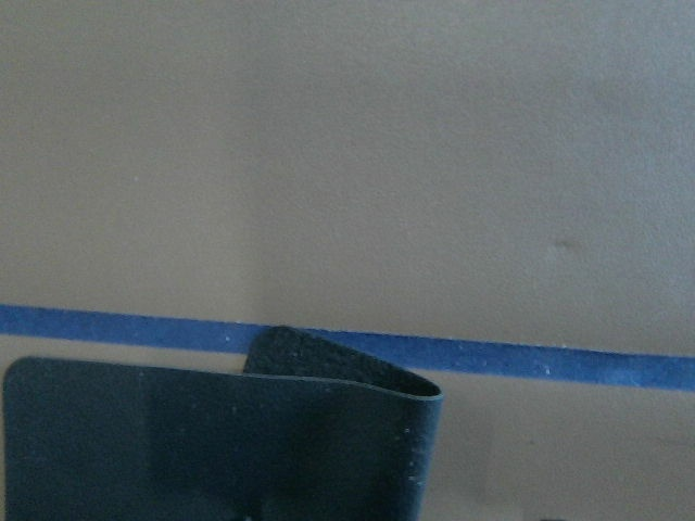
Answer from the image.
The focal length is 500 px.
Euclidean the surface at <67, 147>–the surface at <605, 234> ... 17 cm.
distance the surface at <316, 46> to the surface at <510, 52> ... 6 cm.
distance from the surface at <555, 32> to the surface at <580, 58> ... 1 cm.
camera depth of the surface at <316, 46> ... 15 cm.
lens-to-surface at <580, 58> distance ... 14 cm.
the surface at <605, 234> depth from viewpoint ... 15 cm.
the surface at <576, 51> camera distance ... 14 cm.
